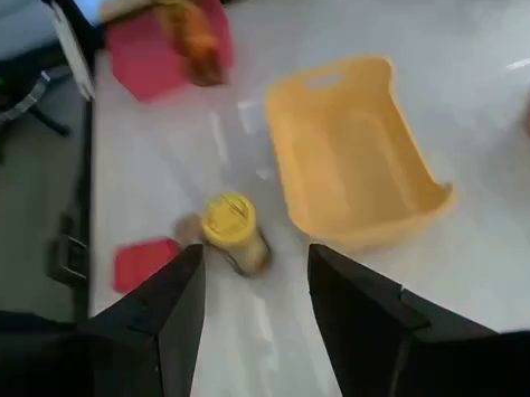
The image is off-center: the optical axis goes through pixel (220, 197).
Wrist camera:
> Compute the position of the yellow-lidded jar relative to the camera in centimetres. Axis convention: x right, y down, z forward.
(0.2, 2.1, 31.5)
